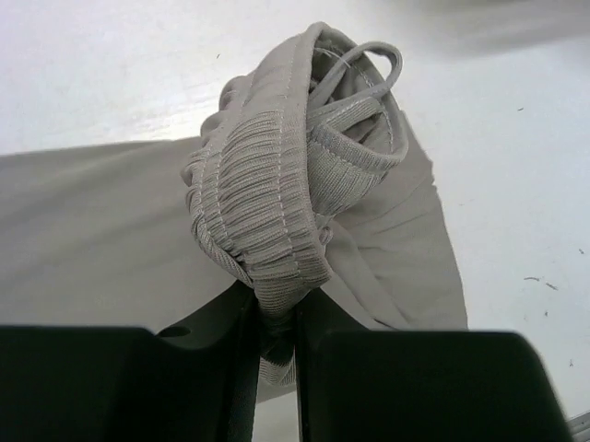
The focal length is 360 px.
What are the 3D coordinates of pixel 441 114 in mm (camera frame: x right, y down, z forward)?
(133, -102, 328)

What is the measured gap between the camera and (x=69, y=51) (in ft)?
0.933

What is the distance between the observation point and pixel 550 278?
341 mm

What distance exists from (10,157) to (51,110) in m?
0.048

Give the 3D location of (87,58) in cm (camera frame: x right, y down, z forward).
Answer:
(-16.7, -13.5, 28.6)

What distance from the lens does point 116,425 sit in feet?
0.107

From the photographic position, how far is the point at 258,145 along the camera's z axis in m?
0.095

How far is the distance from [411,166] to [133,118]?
240mm

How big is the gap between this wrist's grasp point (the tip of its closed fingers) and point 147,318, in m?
0.185

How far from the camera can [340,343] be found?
0.036m

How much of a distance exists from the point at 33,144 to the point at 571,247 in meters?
0.483

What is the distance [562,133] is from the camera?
13.59 inches

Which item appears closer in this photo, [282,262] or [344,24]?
[282,262]

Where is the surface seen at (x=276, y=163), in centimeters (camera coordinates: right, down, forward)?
(-0.5, -1.6, 9.3)

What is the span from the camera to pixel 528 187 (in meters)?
0.339

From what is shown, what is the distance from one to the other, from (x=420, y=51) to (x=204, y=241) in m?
0.311

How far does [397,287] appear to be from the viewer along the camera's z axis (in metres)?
0.313

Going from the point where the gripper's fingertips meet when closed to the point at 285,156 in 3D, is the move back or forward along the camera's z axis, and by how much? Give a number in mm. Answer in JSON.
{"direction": "back", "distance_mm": 57}

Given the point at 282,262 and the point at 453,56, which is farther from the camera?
the point at 453,56

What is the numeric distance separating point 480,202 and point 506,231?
3.8 cm

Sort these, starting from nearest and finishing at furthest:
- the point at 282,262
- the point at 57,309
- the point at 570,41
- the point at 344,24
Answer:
the point at 282,262
the point at 57,309
the point at 344,24
the point at 570,41

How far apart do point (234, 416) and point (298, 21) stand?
32.2 centimetres

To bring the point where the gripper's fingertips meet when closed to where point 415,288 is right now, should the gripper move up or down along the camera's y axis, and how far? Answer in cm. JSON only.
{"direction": "down", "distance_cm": 3.8}

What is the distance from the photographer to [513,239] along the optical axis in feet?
1.102

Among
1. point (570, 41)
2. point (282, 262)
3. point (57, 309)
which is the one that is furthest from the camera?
point (570, 41)

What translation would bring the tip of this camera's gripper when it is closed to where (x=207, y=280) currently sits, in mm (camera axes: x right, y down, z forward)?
(-64, 27, 142)
